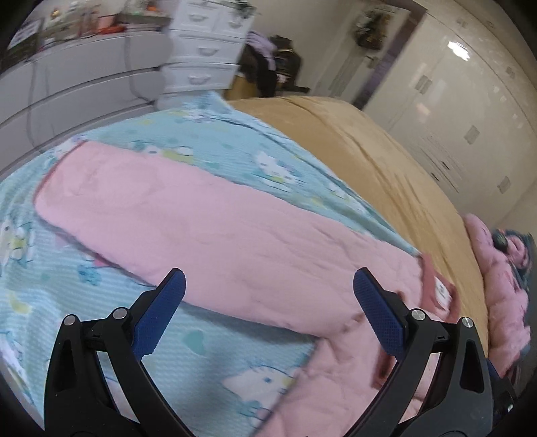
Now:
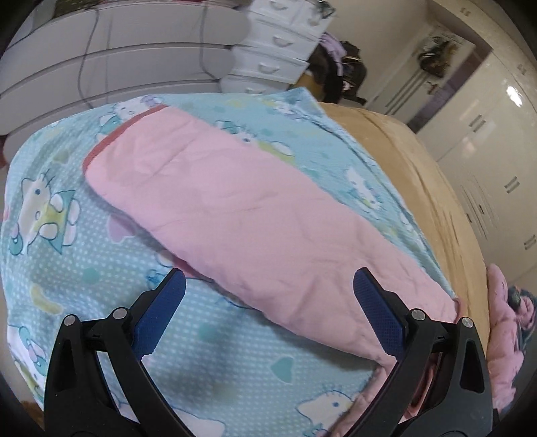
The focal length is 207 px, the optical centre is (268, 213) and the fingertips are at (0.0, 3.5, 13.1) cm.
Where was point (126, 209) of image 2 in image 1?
[63, 226]
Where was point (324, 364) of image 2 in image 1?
[242, 337]
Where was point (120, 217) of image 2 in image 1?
[60, 233]
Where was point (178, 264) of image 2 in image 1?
[98, 259]
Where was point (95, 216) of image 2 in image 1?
[44, 236]
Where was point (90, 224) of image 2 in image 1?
[42, 242]
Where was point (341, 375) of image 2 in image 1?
[268, 349]
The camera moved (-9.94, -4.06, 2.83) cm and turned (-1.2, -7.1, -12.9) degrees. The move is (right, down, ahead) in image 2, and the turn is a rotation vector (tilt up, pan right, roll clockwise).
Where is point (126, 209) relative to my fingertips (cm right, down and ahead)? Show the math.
Same point in image 1: (63, 226)
Lens distortion: too large to triangulate
Depth by eye ≈ 15.7 cm
Right of the camera ≈ -13.0 cm
Down from the camera ≈ -0.4 cm
From the fingertips = (right, down, depth) - fingertips = (-13.0, -0.4, 15.7) - (0.0, 3.5, 13.1) = (-13.0, -3.9, 2.6) cm
Between the fingers? no
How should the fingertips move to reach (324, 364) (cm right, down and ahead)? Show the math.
Same point in image 1: (242, 337)
Lens distortion: too large to triangulate
Depth by eye ≈ 18.2 cm
Right of the camera ≈ 6.3 cm
Down from the camera ≈ 17.0 cm
From the fingertips = (right, down, depth) - fingertips = (6.3, 17.0, 18.2) - (0.0, 3.5, 13.1) = (6.3, 13.5, 5.1) cm
Between the fingers? no
